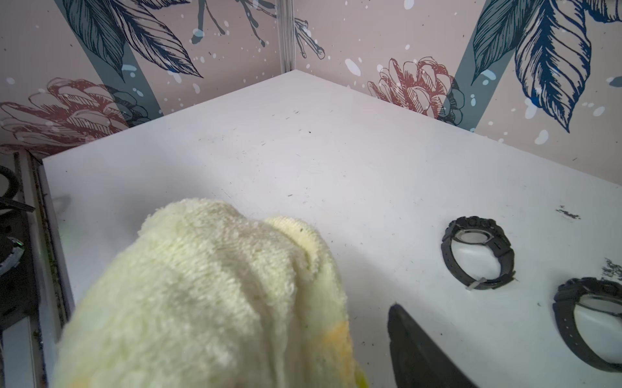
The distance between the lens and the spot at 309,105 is 23 inches.
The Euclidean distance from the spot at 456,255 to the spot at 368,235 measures 5 inches.
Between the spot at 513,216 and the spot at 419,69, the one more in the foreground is the spot at 513,216.
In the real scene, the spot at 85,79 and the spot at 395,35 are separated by 29 inches, point to point.
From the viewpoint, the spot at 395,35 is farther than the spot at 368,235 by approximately 9 inches.
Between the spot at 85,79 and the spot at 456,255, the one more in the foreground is the spot at 456,255.
